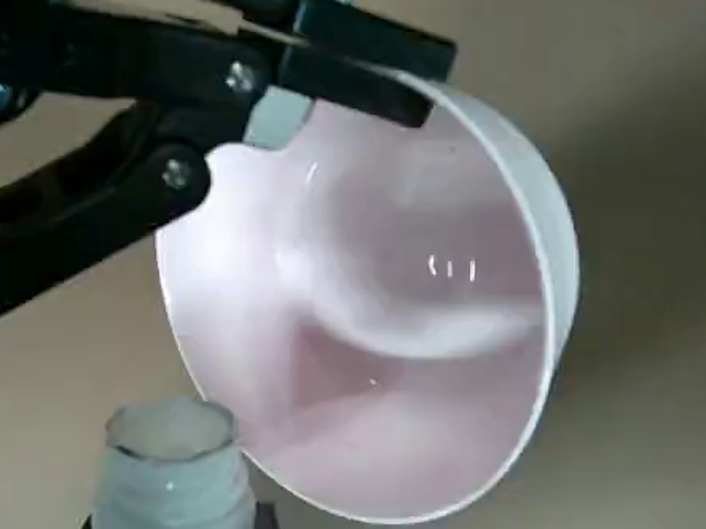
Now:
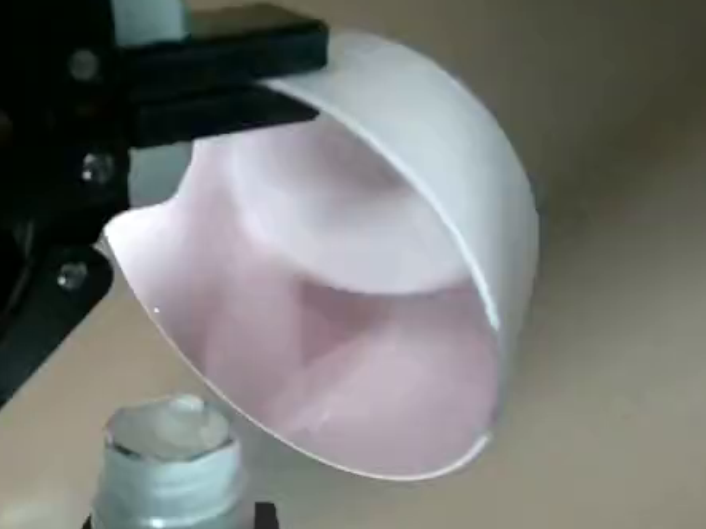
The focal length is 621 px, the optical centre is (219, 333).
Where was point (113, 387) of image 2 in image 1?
[63, 430]
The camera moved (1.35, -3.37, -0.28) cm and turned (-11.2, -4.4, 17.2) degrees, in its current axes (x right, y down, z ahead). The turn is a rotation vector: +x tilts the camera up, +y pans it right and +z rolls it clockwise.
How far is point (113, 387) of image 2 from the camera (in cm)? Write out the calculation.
Match in image 1: (63, 430)
Lens distortion: small
Corrected for the turn = (63, 430) rotated by (11.2, 4.4, -17.2) degrees = (131, 342)
Disparity in y = 342 - 387 = -45 px
Pixels from centre = 342 - 333 = 9 px
Depth = (focal length × move down - pixels from centre × move ahead) / disparity = (621 × (-3.37) - 9 × (-0.28)) / (-45) = (-2092.77 - (-2.52)) / (-45) = -2090.25 / (-45) = 46.5 cm
